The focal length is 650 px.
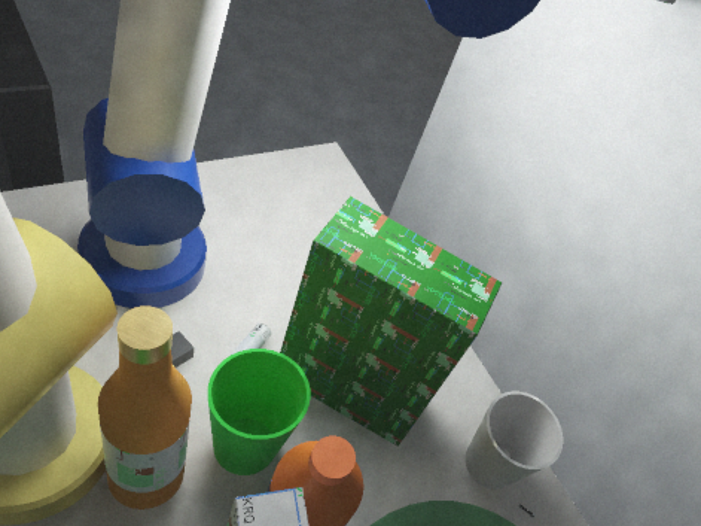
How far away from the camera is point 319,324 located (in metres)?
0.559

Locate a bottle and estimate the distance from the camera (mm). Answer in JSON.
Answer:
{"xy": [145, 413], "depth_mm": 431}

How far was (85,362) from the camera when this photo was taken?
2.024ft

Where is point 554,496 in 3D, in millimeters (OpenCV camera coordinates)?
(209, 239, 633)

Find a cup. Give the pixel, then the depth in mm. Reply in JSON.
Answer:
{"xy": [517, 437], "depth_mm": 636}

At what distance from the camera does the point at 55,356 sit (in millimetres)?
415

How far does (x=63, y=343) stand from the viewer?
416 mm

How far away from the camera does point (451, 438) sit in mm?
649

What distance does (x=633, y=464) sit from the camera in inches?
29.92

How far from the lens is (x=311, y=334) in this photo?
1.884 feet

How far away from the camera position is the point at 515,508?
0.616 metres

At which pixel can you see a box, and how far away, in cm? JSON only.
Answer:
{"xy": [383, 319], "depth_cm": 51.4}

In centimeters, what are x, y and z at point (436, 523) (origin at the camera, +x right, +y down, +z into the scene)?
(8.0, 23.8, 57.5)
